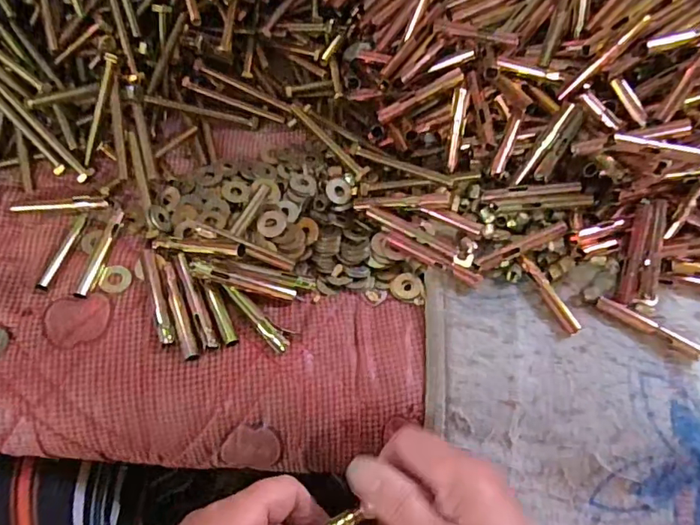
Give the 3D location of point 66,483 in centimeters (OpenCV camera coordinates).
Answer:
(-17.8, 13.9, 32.4)

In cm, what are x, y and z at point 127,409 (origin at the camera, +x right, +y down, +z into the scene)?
(-12.9, 8.6, 30.1)

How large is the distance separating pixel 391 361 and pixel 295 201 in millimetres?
133

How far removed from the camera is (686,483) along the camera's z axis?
1.002ft

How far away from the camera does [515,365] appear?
317 mm

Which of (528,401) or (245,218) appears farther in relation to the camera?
(245,218)

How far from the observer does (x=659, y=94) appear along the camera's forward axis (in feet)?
1.10

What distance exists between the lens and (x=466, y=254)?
0.35m

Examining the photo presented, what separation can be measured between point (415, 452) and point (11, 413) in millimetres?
229

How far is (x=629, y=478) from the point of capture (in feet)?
1.00

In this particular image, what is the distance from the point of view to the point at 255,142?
40.3 cm

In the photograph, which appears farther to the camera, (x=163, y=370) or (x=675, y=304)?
(x=675, y=304)

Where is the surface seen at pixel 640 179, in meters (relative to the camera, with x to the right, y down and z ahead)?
(0.190, -0.054, 0.338)

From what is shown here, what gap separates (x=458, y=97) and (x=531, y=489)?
0.826 feet

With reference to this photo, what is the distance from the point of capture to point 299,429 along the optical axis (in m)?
0.31

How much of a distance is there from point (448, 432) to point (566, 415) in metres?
0.07

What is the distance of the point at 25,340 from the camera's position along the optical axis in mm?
305

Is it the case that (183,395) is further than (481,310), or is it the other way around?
(481,310)

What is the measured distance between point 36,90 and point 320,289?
0.794ft

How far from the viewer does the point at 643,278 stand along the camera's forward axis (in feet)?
1.10

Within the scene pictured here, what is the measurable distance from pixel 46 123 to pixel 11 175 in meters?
0.04
